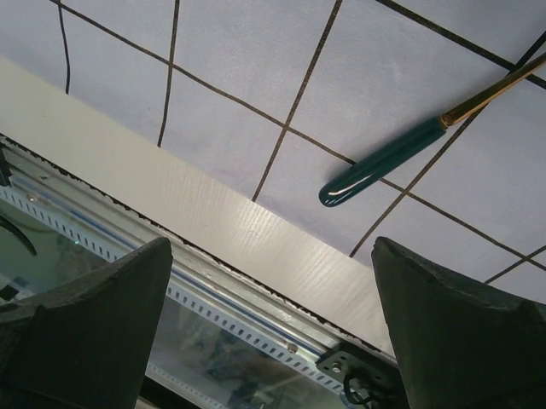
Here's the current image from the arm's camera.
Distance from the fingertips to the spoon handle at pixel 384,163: 82 mm.
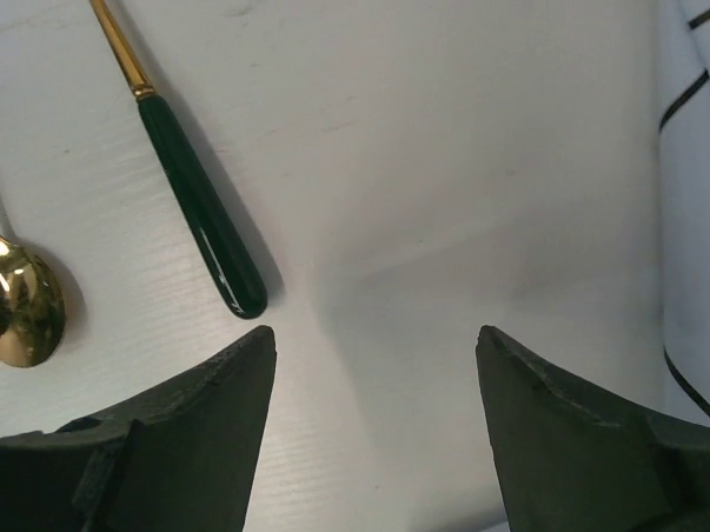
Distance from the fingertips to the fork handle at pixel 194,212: 75 mm.
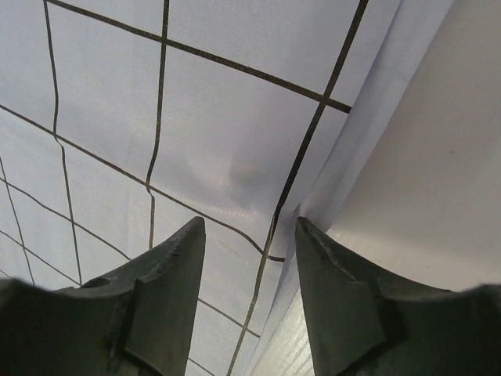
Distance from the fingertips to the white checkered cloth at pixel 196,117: 60 mm.
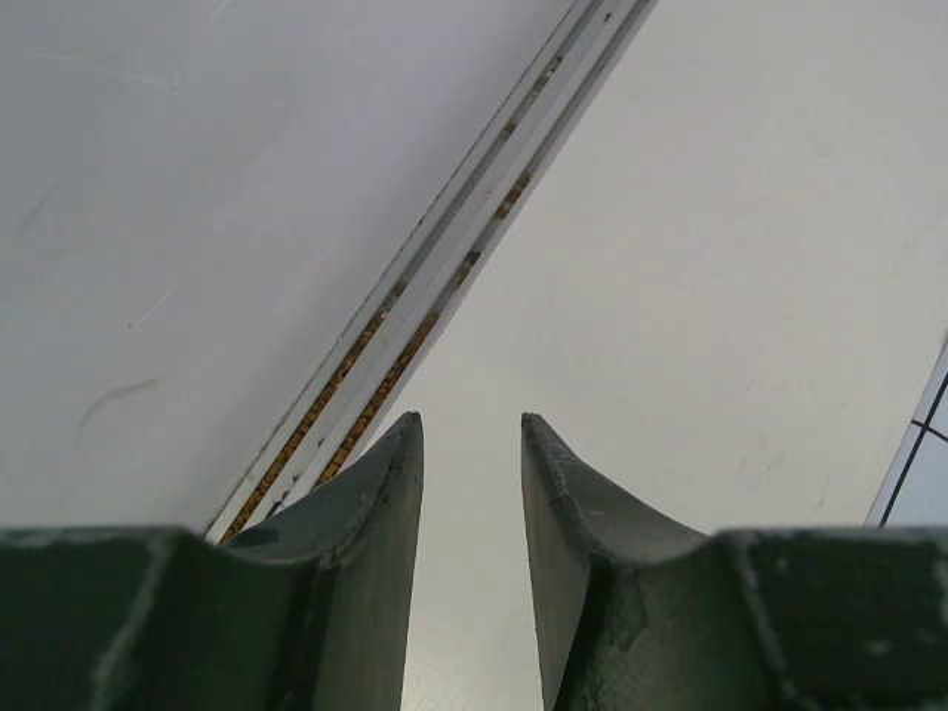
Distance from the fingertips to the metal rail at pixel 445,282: 252 mm.
